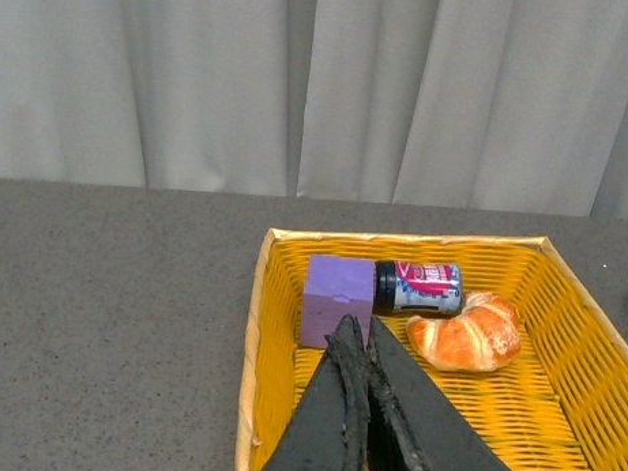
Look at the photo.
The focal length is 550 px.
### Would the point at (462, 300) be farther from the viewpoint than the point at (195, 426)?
yes

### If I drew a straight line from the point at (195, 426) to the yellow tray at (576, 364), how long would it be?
303mm

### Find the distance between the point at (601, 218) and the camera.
Close to 689mm.

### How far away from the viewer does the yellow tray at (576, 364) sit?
The camera is 437mm from the yellow tray at (576, 364).

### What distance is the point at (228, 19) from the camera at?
About 591mm.

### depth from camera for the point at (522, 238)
About 524mm from the camera.

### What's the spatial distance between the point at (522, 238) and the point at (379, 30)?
That's roughly 274mm.

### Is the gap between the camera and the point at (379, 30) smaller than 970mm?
yes

